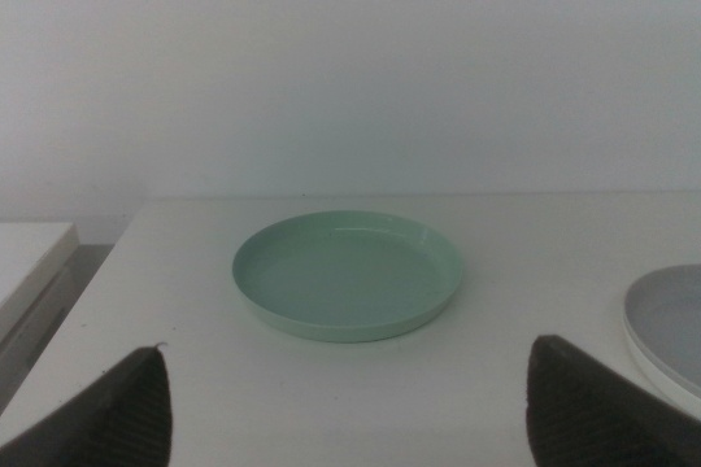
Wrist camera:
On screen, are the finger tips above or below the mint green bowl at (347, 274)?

below

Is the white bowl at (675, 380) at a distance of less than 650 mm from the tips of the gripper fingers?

yep

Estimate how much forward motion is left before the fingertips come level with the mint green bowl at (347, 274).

33.6 cm

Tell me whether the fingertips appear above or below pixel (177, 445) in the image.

above

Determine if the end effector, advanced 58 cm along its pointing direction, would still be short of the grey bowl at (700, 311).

nope

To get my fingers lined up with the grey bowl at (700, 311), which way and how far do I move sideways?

26.4 cm to the right

